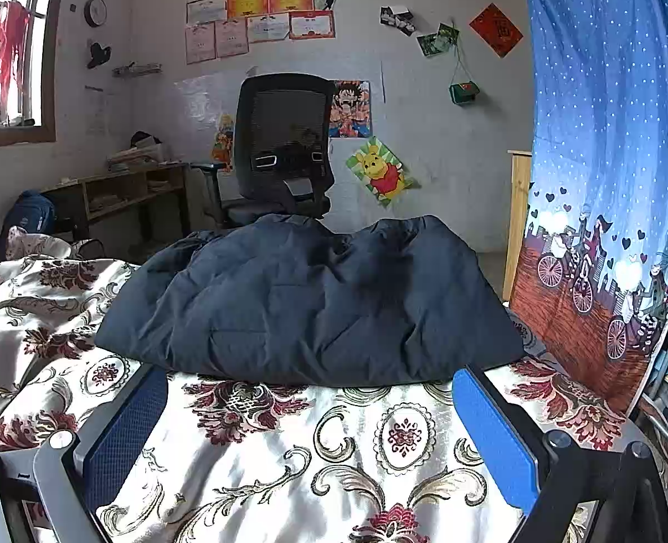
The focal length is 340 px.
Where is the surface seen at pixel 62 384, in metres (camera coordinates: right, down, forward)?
(-0.344, 0.148, 0.315)

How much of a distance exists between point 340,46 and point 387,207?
104.2cm

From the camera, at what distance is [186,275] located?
42.0 centimetres

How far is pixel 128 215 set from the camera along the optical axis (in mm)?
1787

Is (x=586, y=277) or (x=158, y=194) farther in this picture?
(x=158, y=194)

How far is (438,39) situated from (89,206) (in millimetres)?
2098

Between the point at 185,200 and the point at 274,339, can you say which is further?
the point at 185,200

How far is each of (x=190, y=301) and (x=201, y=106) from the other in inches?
72.81

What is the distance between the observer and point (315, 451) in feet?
0.972

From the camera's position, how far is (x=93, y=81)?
1.275 metres

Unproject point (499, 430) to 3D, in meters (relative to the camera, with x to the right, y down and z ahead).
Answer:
(0.046, 0.043, 0.077)

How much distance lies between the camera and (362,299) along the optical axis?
0.356m

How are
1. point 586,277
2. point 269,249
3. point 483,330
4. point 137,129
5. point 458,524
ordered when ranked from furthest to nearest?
point 137,129, point 586,277, point 269,249, point 483,330, point 458,524

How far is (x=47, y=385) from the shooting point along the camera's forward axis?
29.7 centimetres

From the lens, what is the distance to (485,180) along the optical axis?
6.602 ft

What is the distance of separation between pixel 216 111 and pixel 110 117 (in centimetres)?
65.4

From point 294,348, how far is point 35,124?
5.077 feet

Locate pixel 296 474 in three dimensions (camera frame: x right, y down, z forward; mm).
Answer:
(-32, 186, 271)

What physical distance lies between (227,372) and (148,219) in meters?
1.993

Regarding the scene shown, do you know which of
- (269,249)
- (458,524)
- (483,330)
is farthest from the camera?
(269,249)

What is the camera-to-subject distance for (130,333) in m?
0.364

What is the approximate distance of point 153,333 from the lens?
0.363m

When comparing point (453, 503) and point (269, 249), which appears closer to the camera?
point (453, 503)
